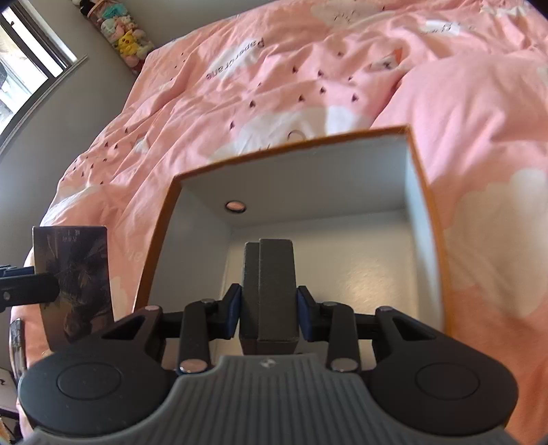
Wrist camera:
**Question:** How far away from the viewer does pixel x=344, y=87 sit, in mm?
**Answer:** Approx. 327 millimetres

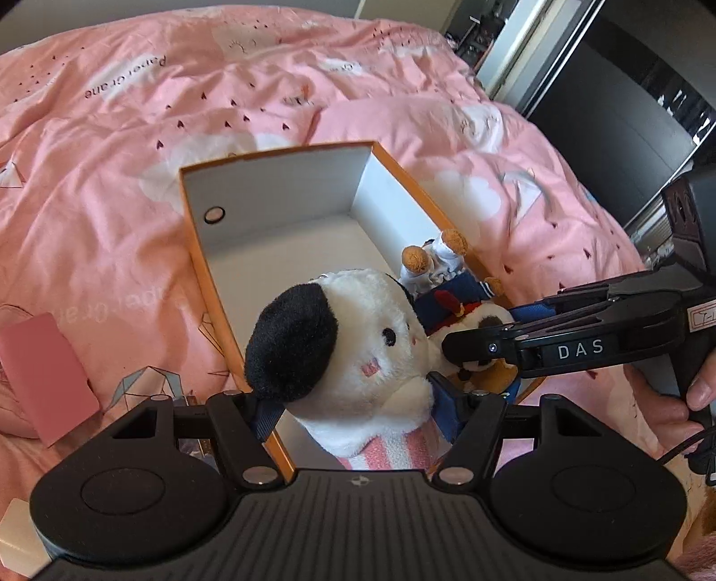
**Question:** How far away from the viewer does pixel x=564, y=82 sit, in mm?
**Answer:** Approx. 1384 millimetres

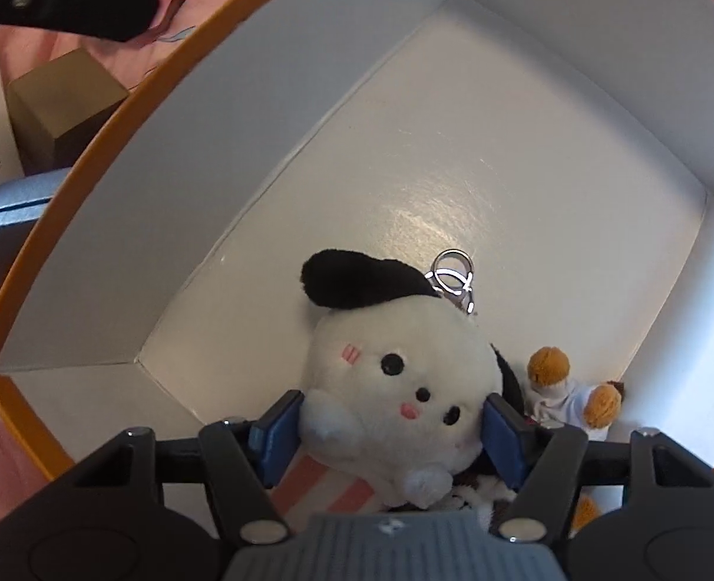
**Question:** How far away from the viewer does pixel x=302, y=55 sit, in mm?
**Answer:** Approx. 164 millimetres

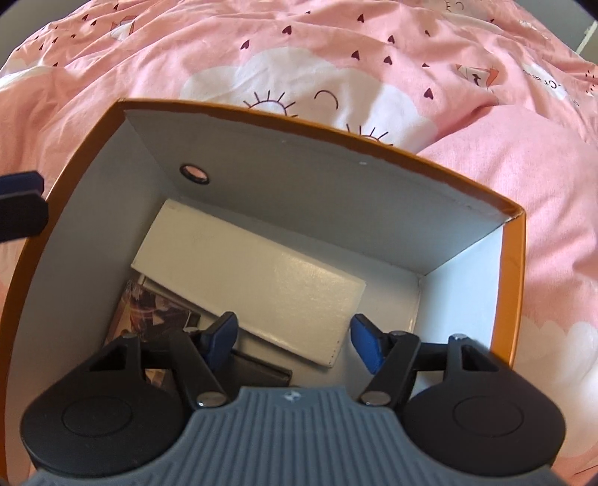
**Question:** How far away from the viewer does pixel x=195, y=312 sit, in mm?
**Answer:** Approx. 172 millimetres

